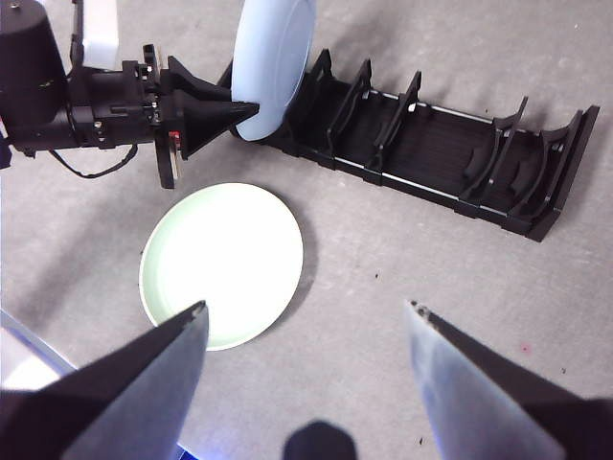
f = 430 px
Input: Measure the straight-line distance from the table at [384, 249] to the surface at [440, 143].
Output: 14.4 cm
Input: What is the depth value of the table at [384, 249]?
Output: 48.6 cm
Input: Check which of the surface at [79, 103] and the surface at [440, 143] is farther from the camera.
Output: The surface at [440, 143]
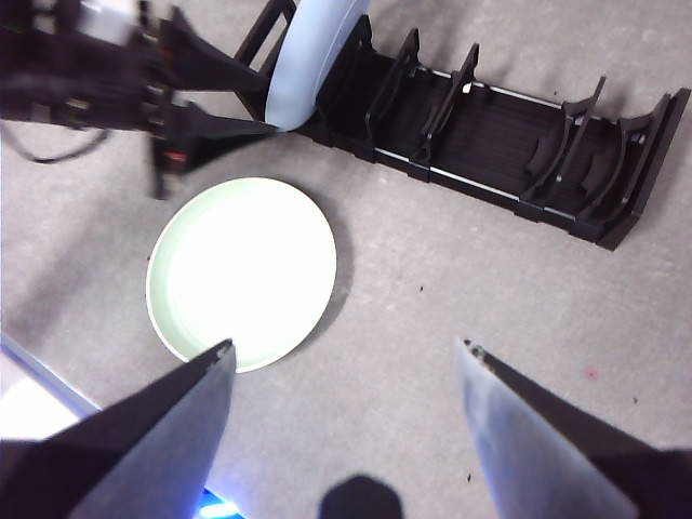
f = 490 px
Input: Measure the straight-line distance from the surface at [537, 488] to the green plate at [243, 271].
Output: 44.2 cm
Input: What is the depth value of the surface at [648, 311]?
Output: 41.6 cm
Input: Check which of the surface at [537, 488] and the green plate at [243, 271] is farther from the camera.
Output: The green plate at [243, 271]
